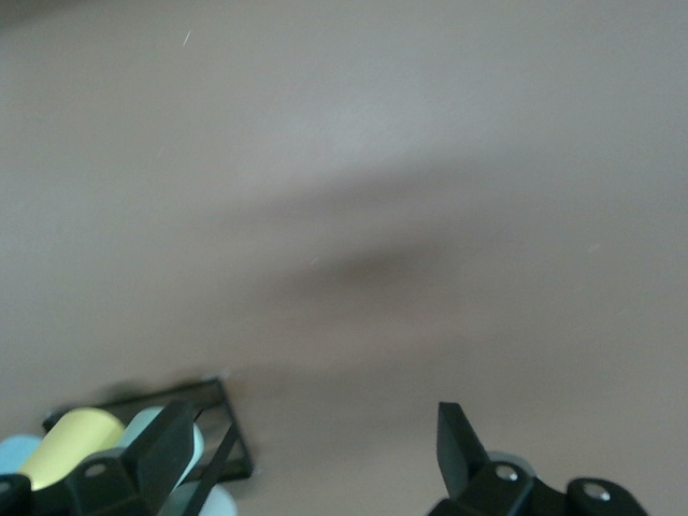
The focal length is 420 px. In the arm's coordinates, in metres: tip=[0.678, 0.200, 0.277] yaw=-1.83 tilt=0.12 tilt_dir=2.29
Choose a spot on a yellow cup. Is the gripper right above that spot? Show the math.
Yellow cup: pixel (75, 443)
Going straight down, the gripper lands at: (351, 260)
Error right in the picture: about -0.242 m
Error up in the picture: about -0.144 m
Picture right, in the arm's axes = (cos(yaw), sin(yaw)) = (cos(-1.83), sin(-1.83)) = (-0.256, -0.967)
Picture up, in the arm's axes = (-sin(yaw), cos(yaw)) = (0.967, -0.256)
Move = error right * picture right + error up * picture up = -0.242 * (-0.256, -0.967) + (-0.144) * (0.967, -0.256) = (-0.077, 0.271) m
New position = tip + move = (0.678, 0.200) + (-0.077, 0.271) = (0.601, 0.471) m
Length of the move = sqrt((-0.077)^2 + 0.271^2) = 0.282 m
Lined up (within 0.02 m)? 0.282 >= 0.02, so no
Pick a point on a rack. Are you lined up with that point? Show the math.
Rack: pixel (220, 425)
Going straight down, the gripper lands at: (351, 260)
Error right in the picture: about -0.153 m
Error up in the picture: about -0.198 m
Picture right, in the arm's axes = (cos(yaw), sin(yaw)) = (cos(-1.83), sin(-1.83)) = (-0.256, -0.967)
Picture up, in the arm's axes = (-sin(yaw), cos(yaw)) = (0.967, -0.256)
Move = error right * picture right + error up * picture up = -0.153 * (-0.256, -0.967) + (-0.198) * (0.967, -0.256) = (-0.152, 0.199) m
New position = tip + move = (0.678, 0.200) + (-0.152, 0.199) = (0.526, 0.399) m
Length of the move = sqrt((-0.152)^2 + 0.199^2) = 0.250 m
Lined up (within 0.02 m)? 0.250 >= 0.02, so no
